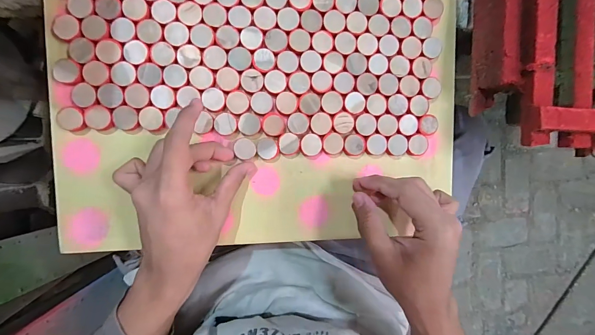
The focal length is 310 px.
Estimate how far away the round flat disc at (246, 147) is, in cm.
30.4
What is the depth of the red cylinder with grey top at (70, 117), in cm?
28.3
